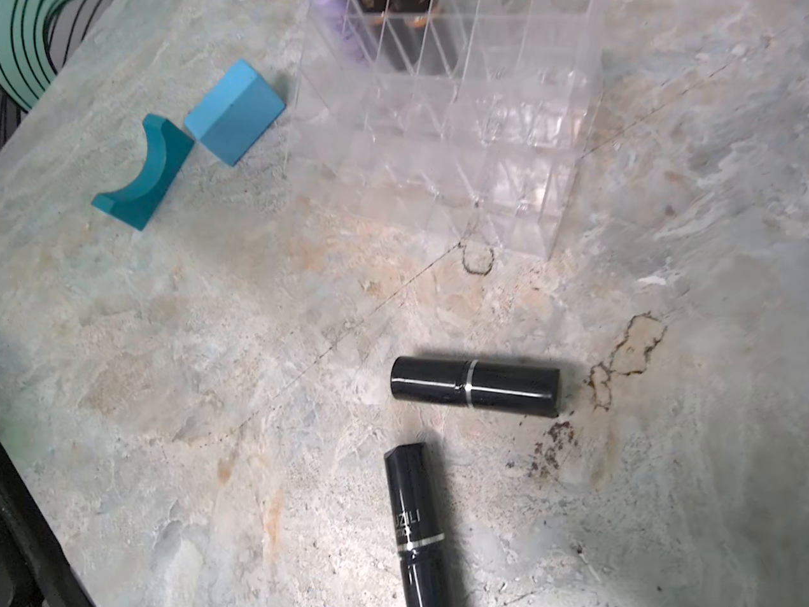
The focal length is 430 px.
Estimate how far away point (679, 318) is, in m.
0.172
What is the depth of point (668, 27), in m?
0.191
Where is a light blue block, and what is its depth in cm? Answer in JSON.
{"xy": [241, 107], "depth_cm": 25.1}
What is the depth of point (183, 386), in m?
0.251
